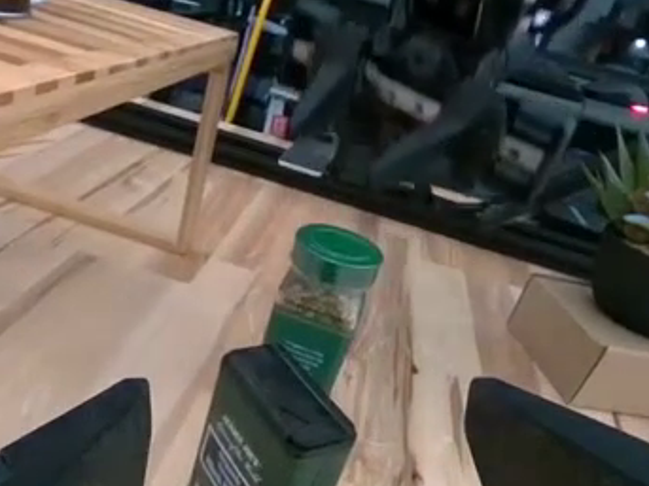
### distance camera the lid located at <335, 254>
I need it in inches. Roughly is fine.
I'd estimate 12 inches.

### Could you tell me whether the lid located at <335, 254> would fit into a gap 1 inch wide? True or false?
False.

